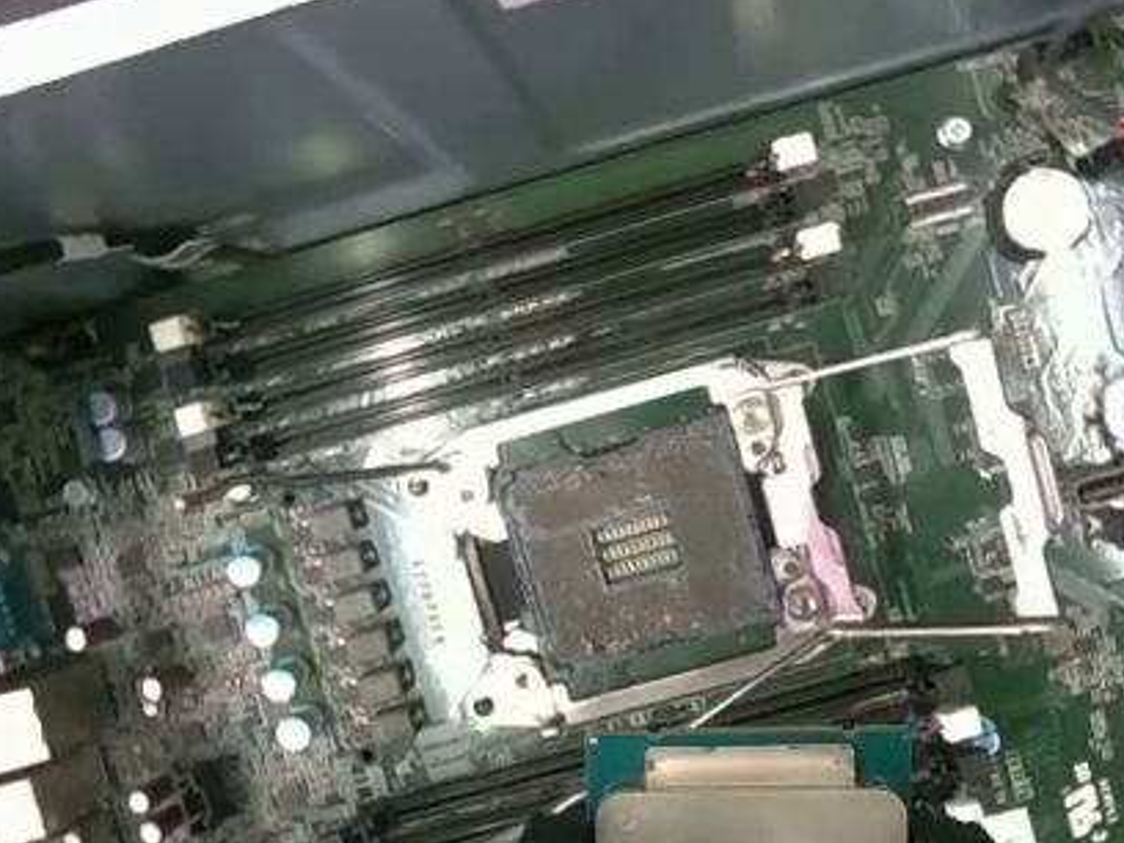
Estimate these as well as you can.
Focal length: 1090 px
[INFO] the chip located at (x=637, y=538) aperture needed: 0.059 m
